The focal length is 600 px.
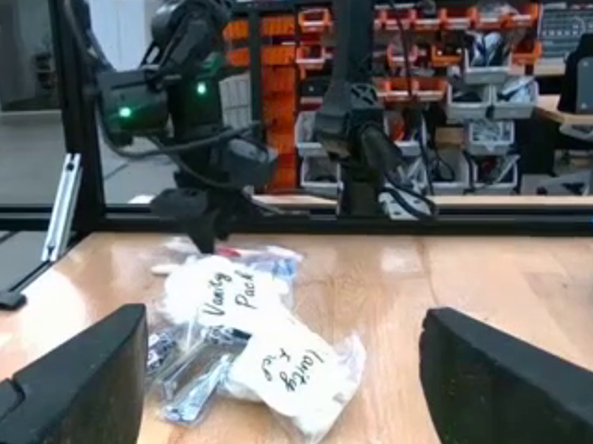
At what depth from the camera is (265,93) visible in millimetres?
2412

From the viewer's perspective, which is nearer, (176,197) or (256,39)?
(176,197)

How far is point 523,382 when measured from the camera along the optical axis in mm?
78

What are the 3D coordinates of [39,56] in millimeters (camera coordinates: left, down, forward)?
(1889, -1222, 4175)

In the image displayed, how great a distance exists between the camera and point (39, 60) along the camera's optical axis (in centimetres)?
417.7

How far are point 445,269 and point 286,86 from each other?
1.858 meters

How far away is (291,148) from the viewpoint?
2.451 metres

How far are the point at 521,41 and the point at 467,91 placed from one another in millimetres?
233

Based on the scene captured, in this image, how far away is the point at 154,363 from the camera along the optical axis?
1.470 feet

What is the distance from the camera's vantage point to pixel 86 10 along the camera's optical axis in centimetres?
69.3

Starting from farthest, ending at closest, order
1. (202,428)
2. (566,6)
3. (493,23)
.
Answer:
1. (566,6)
2. (493,23)
3. (202,428)

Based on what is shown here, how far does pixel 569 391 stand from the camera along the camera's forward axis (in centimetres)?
7.4

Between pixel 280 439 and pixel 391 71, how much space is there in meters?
1.979

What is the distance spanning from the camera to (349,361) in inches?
17.86

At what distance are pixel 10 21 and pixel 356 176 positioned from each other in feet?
13.917

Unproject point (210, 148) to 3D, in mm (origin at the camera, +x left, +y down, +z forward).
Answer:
(93, -78, 628)

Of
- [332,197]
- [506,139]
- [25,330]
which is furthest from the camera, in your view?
[506,139]

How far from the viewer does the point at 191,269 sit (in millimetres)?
543

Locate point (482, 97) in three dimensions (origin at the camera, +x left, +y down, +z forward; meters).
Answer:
(-0.642, -0.438, 2.190)

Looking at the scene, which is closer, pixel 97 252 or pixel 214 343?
pixel 214 343

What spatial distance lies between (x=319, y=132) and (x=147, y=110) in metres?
0.222

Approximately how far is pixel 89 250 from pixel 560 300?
1.653ft

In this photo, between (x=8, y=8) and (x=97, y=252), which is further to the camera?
(x=8, y=8)
